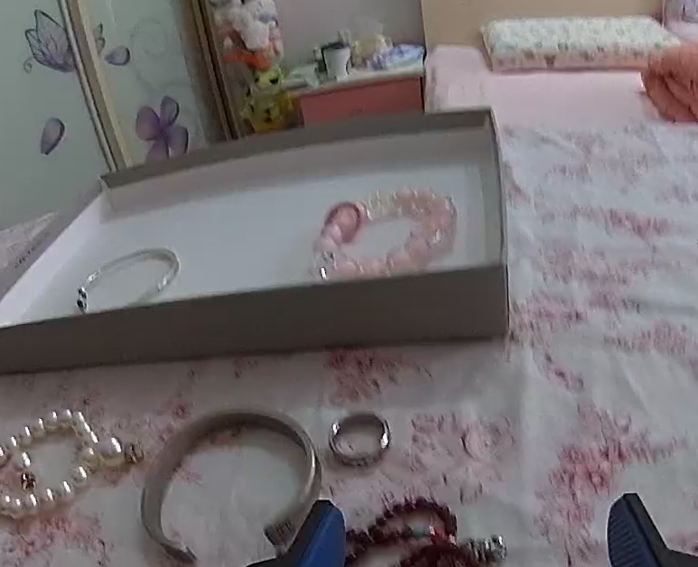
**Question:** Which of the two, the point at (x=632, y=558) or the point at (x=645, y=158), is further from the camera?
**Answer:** The point at (x=645, y=158).

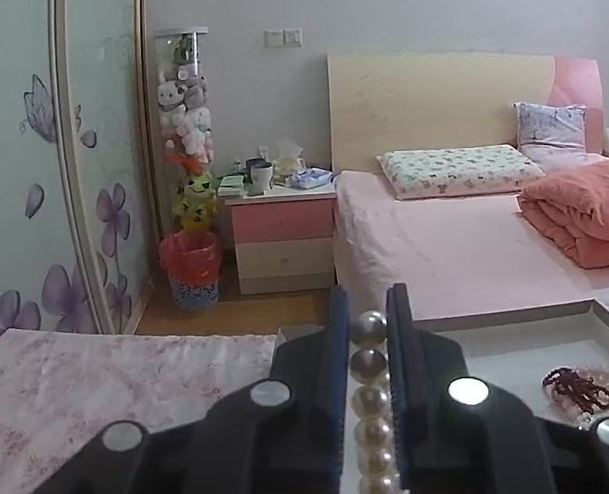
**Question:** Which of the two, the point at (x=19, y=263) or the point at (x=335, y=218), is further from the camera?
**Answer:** The point at (x=335, y=218).

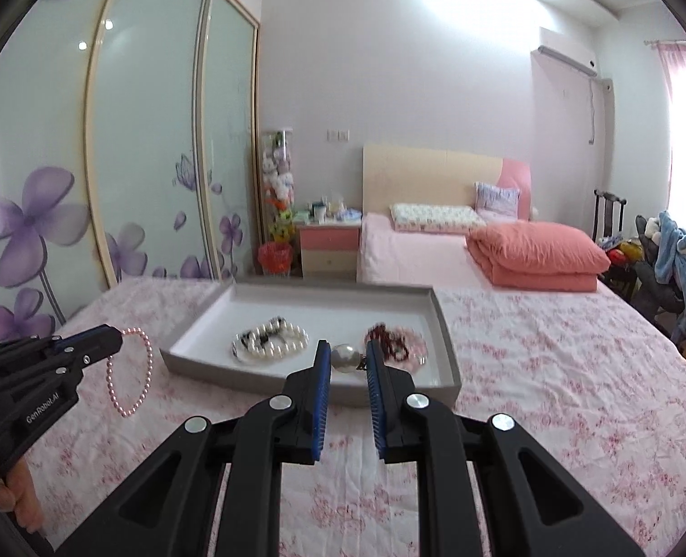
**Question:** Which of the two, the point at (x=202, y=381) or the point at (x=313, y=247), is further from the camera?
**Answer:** The point at (x=313, y=247).

